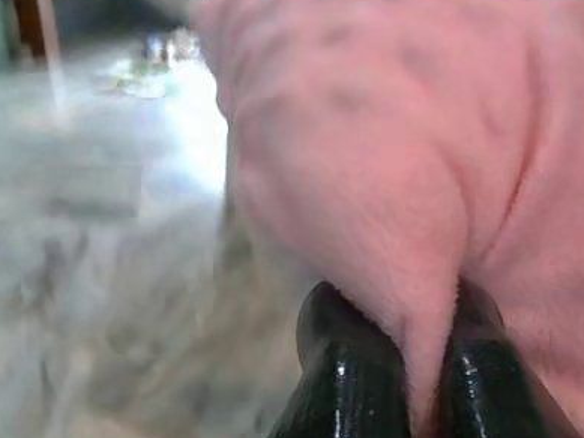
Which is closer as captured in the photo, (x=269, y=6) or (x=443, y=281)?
(x=443, y=281)

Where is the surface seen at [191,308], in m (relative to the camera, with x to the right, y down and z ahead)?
(-0.148, 0.135, 0.936)

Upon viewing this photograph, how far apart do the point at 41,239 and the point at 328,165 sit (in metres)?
1.119

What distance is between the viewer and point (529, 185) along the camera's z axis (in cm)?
10.3

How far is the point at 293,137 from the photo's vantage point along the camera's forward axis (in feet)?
0.328

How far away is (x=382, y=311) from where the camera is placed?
0.249 feet

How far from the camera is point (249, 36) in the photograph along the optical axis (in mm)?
146

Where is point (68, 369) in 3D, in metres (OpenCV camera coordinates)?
(-0.287, 0.197, 0.818)

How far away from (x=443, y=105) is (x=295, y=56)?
0.034 meters

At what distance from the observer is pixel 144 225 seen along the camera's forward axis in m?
1.175

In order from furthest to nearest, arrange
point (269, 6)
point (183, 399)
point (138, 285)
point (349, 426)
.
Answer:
point (138, 285), point (183, 399), point (269, 6), point (349, 426)

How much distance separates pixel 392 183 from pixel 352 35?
0.047m

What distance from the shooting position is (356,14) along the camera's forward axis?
128mm

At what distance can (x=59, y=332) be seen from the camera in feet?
2.898

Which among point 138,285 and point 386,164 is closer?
point 386,164

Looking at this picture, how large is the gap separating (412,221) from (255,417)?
709mm

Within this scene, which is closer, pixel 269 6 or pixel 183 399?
pixel 269 6

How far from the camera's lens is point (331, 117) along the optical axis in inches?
3.90

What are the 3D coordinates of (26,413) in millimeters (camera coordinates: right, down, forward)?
(-314, 232, 751)

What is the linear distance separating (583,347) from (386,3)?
7.9 cm

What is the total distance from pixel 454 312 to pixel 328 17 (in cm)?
7.8

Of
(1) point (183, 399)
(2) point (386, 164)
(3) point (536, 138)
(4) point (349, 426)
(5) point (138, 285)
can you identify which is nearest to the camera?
(4) point (349, 426)

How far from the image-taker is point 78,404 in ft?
2.507
